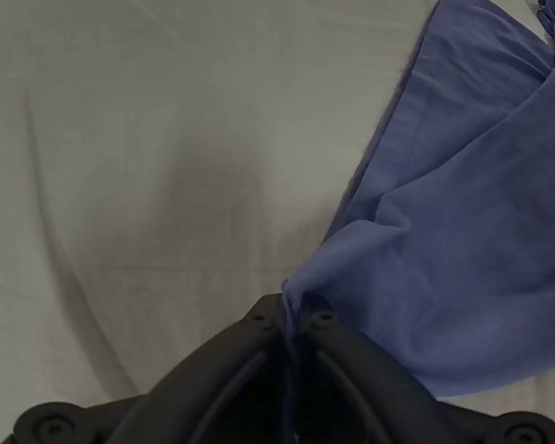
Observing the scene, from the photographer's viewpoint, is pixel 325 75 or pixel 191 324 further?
pixel 325 75

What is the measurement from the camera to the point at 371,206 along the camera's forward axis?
0.166 meters

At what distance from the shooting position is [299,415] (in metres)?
0.097

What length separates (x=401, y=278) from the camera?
0.148 meters

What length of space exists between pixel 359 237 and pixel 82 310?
0.428ft

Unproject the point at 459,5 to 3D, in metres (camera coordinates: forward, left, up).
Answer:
(0.248, -0.182, 0.208)

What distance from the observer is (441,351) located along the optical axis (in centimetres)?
14.2

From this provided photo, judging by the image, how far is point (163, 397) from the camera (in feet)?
0.214

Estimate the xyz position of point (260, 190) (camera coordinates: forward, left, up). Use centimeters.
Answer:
(16.7, 0.8, 1.5)

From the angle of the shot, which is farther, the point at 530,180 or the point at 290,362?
the point at 530,180

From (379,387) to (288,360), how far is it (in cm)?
3.6

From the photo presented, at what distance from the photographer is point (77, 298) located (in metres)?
0.139

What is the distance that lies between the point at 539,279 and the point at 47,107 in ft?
1.045

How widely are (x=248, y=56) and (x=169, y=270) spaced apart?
0.143 m

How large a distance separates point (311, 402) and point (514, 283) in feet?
0.459

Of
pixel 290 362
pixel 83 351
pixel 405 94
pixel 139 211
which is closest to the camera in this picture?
pixel 290 362

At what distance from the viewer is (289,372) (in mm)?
98

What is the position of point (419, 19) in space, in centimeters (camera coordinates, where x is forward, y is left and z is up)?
(23.8, -12.6, 17.4)

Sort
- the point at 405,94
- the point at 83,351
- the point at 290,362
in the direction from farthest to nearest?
the point at 405,94 → the point at 83,351 → the point at 290,362

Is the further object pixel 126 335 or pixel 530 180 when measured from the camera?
pixel 530 180

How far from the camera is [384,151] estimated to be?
7.05 inches

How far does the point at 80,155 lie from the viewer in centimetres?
16.4

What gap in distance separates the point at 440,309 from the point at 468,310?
1.7 cm
